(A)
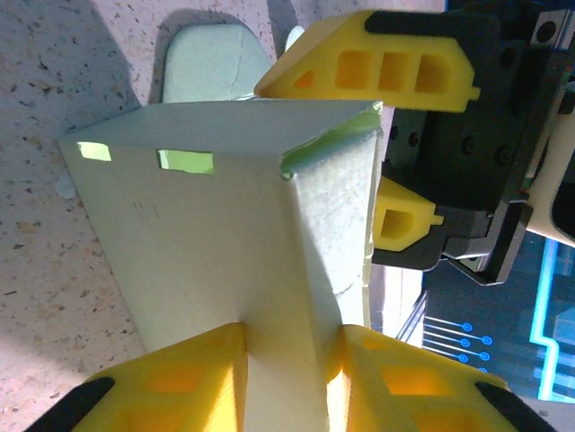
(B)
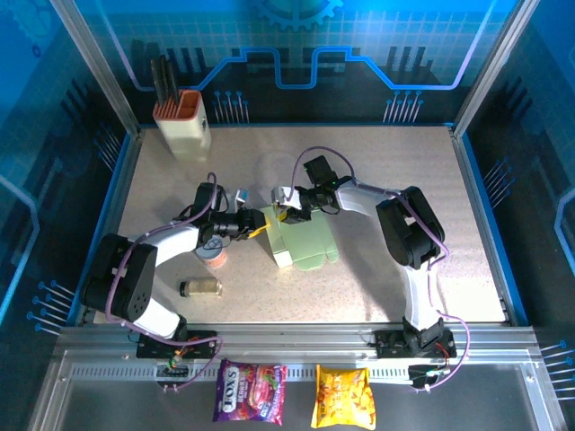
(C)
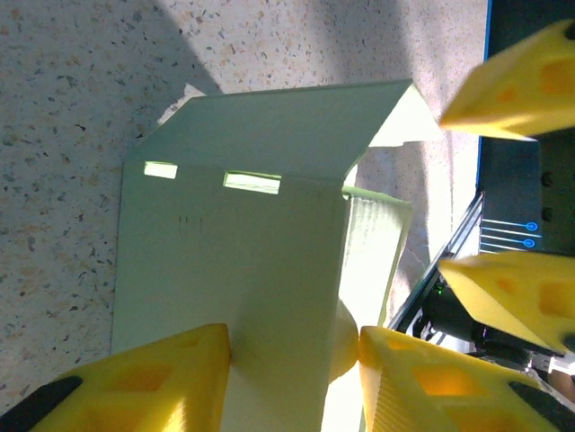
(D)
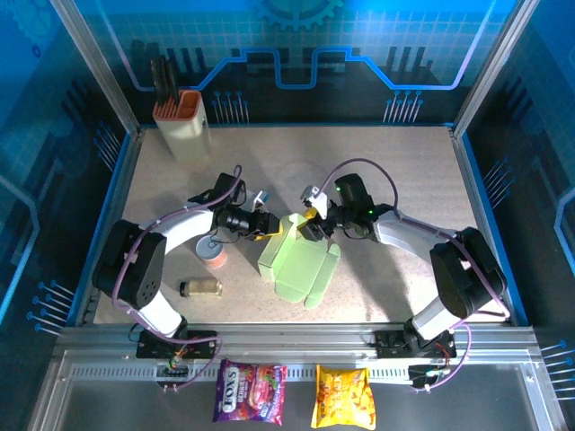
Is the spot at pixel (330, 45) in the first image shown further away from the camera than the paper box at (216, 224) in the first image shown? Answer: yes
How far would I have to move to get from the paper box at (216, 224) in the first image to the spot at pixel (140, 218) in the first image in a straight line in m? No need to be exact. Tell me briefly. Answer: Roughly 0.04 m in a straight line.
